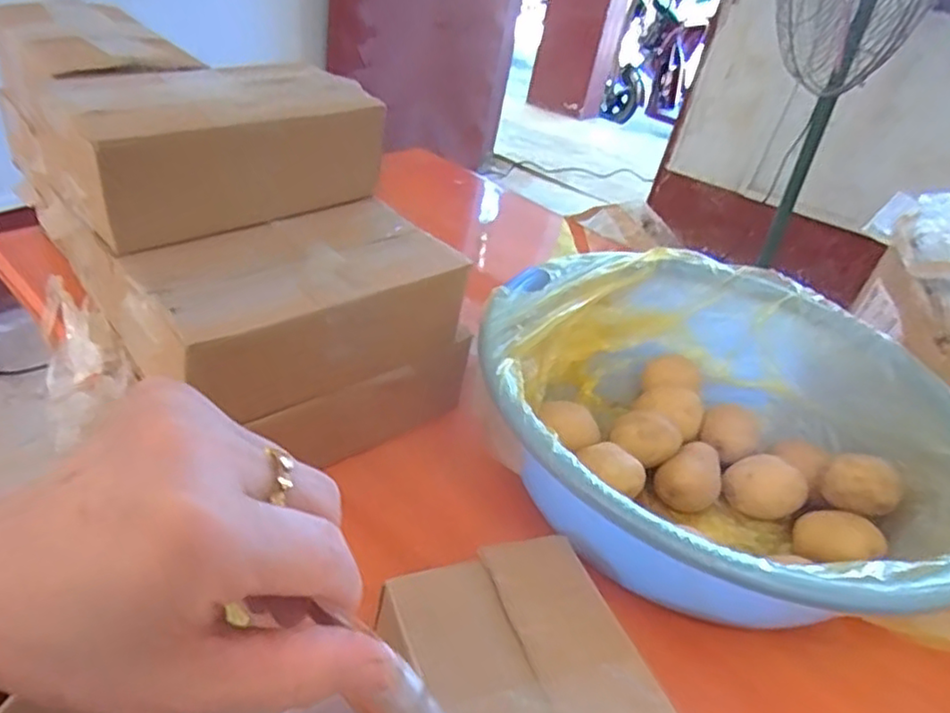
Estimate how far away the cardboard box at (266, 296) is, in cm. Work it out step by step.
Edges: (126, 345), (470, 263)
Physical size: about 23.8 cm
Apparent size = sqrt((470 - 126)^2 + (345 - 263)^2) = 354 px
Focal length: about 650 px
Distance = focal length * physical size / apparent size = 650 * 23.8 / 354 = 43.7 cm
